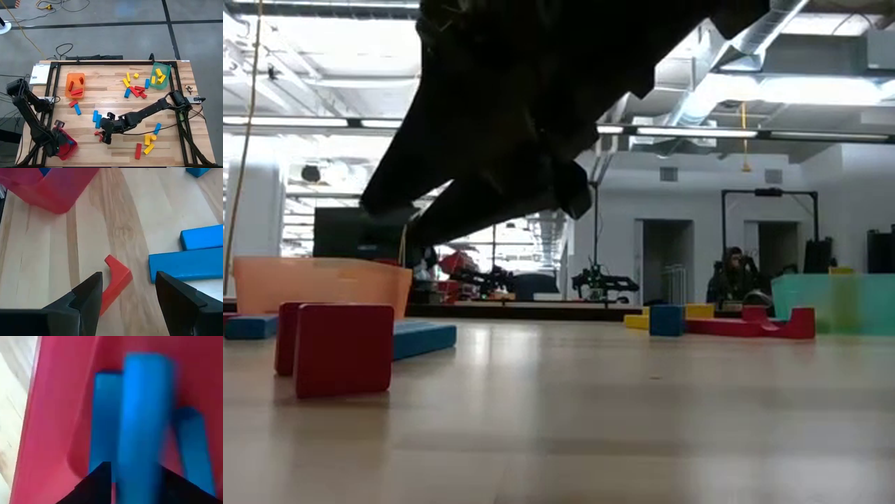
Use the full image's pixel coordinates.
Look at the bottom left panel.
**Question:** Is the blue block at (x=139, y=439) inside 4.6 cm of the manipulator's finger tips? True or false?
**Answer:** True.

